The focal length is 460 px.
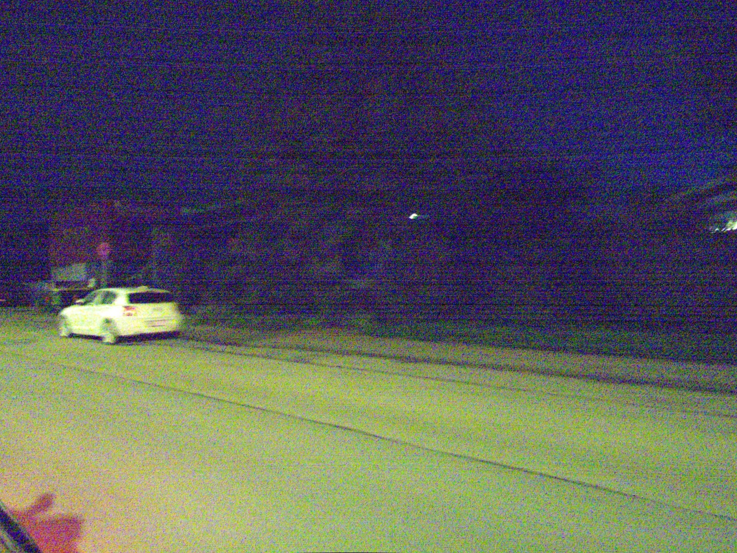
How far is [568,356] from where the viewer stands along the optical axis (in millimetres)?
8275

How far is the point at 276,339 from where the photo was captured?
38.9ft

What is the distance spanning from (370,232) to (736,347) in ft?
27.4

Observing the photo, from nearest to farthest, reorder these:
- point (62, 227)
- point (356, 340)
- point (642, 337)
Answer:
point (642, 337) < point (356, 340) < point (62, 227)

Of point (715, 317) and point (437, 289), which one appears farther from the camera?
point (437, 289)

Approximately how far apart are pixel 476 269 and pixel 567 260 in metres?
3.33

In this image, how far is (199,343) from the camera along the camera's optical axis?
12.2 m

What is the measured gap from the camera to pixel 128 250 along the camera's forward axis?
31.8m

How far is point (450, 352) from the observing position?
356 inches

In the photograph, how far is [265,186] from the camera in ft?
44.2

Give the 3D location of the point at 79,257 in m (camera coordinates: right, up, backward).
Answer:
(-21.42, 1.35, -33.35)

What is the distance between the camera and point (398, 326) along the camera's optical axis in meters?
11.3

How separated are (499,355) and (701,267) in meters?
3.60

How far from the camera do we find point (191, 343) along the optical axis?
1215cm

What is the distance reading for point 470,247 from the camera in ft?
54.8

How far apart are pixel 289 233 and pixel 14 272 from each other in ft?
215

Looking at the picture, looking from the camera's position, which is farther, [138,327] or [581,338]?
[138,327]

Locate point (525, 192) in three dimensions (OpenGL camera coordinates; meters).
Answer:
(6.29, 3.26, -18.64)

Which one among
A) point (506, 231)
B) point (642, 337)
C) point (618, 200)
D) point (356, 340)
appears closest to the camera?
point (642, 337)

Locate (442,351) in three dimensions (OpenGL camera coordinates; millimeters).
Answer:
(1447, -1440, -9091)

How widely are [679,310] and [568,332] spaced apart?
1.80 meters

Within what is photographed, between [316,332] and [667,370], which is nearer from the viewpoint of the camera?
[667,370]

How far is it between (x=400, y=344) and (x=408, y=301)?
48.0 inches
